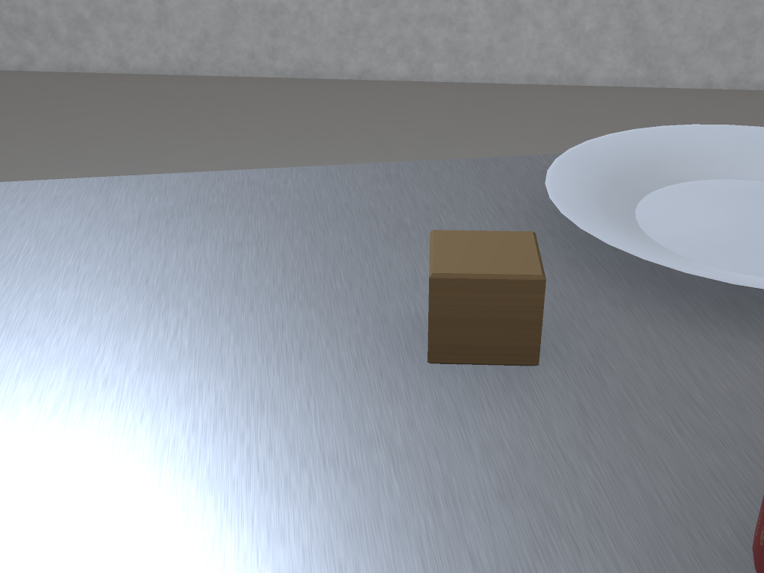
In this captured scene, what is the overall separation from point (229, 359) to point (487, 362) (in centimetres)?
9.1

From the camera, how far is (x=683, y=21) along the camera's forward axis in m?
3.529

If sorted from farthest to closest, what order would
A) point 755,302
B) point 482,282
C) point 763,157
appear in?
point 763,157
point 755,302
point 482,282

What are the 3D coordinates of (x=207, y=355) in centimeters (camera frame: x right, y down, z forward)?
(-6.2, 2.5, 32.7)

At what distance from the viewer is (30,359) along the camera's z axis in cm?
32.6

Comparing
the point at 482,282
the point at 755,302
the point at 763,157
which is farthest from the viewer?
the point at 763,157

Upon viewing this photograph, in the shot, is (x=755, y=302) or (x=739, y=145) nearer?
(x=755, y=302)

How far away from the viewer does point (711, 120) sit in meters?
3.276

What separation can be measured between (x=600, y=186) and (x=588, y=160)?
23 mm

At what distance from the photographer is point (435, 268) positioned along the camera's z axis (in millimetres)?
308

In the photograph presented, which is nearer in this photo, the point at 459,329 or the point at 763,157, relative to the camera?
the point at 459,329

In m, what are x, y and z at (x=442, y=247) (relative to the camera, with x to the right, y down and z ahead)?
(0.021, -0.014, 0.322)

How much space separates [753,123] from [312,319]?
3.242m

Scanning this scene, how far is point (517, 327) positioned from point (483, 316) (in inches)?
0.49

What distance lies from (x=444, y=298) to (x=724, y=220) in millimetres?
179

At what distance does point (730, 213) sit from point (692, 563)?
0.233m

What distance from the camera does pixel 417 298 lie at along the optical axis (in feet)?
1.196

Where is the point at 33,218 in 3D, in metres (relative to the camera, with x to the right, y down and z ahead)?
(-0.166, -0.032, 0.437)

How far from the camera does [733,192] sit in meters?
0.450

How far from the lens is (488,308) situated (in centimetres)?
30.9

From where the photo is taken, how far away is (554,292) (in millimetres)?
368

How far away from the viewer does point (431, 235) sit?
333 mm

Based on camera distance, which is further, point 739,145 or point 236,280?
point 739,145
